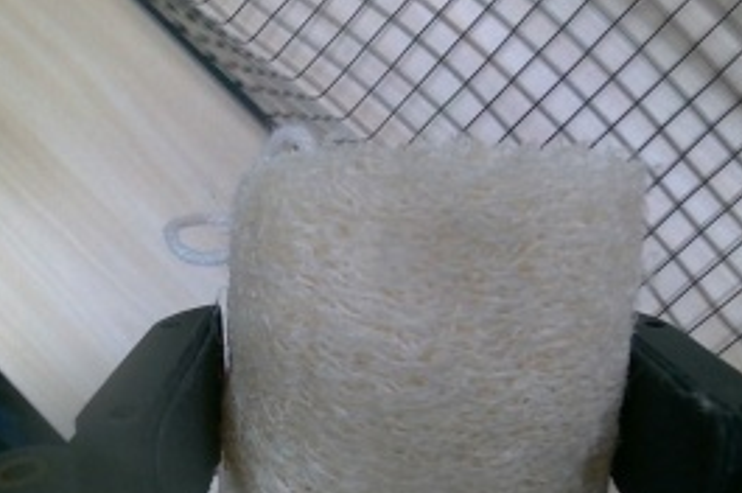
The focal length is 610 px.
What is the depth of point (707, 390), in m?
0.074
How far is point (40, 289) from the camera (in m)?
0.299
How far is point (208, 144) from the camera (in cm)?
26.6
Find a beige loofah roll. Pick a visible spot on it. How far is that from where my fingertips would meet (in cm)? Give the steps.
Where the fingertips would meet: at (396, 357), depth ≈ 11.2 cm
Beige loofah roll: at (435, 261), depth ≈ 7.2 cm
Forward = object depth - fingertip depth = 7.2 - 11.2 = -4.0 cm
Right of the fingertips ≈ 0.1 cm
Down from the fingertips ≈ -1.4 cm
Total distance = √(forward² + right² + down²) = √((-4.0)² + 0.1² + (-1.4)²) = 4.2 cm
